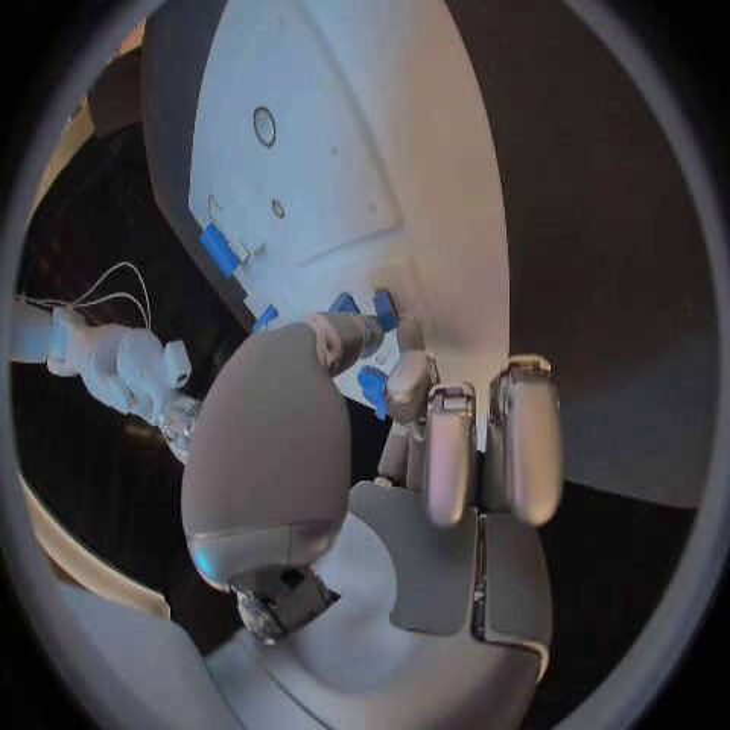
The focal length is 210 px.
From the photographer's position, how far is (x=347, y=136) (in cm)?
8.1

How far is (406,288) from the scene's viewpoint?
0.134 meters

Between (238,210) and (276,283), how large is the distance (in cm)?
8.1

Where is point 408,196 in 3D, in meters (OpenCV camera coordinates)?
(0.020, -0.069, 0.093)

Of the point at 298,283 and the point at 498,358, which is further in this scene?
the point at 298,283

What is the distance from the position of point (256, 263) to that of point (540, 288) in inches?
10.77

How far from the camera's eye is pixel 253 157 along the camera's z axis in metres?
0.111

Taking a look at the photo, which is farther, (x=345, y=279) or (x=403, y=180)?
(x=345, y=279)

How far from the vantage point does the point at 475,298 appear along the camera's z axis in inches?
4.44

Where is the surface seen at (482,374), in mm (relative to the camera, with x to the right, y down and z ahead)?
(91, 7, 151)

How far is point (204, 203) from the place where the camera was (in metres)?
0.181

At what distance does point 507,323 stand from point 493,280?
2.6cm

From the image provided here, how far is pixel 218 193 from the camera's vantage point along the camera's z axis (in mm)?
157

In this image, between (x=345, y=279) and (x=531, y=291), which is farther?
(x=345, y=279)

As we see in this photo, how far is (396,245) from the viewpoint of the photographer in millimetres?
117

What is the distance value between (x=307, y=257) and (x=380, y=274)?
0.068 meters

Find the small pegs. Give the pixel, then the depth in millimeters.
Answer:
[384, 309], 137 millimeters

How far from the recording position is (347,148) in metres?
0.085
